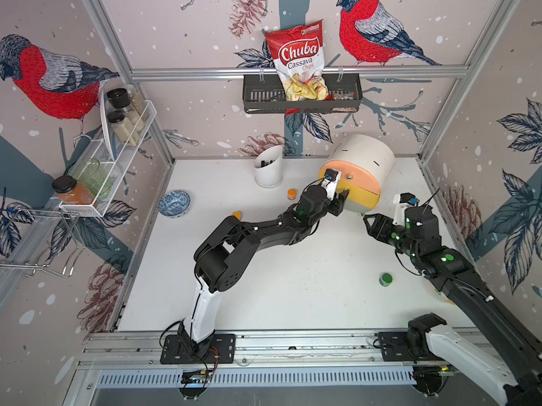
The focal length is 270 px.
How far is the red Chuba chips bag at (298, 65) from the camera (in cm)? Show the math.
True size ≈ 16.6 cm
Edge pixels: (273, 70), (324, 60)
Size in the image = √((324 − 273)² + (70 − 60)²) = 52 px
Distance = focal length × true size / size in the image = 270 × 16.6 / 52 = 86.2 cm
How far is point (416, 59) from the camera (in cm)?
94.7
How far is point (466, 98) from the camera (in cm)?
99.7
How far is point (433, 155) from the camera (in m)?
1.230
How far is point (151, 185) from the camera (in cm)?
113.3
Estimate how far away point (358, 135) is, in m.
0.991
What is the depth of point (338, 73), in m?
0.921
